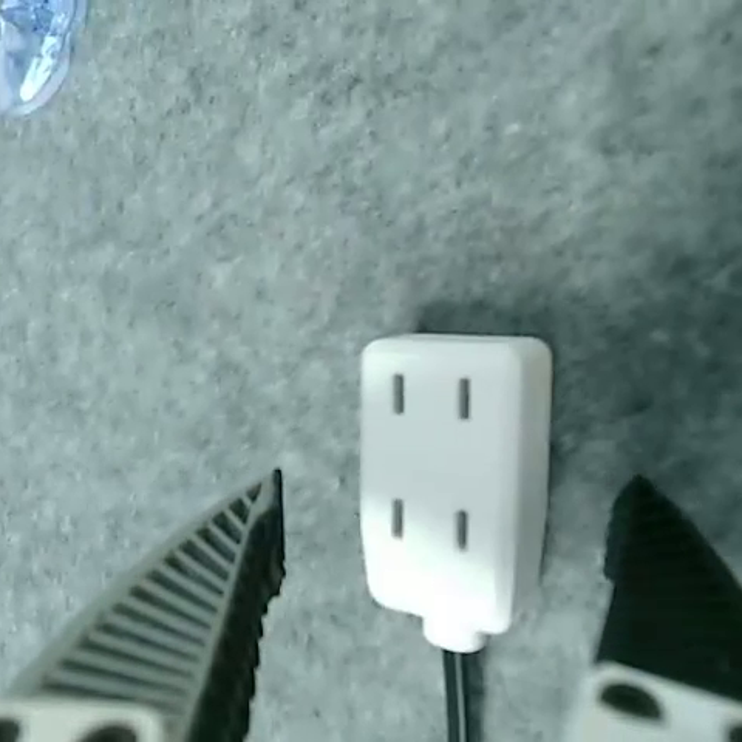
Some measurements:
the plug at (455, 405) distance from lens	0.13 m.
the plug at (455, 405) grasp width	0.04 m.
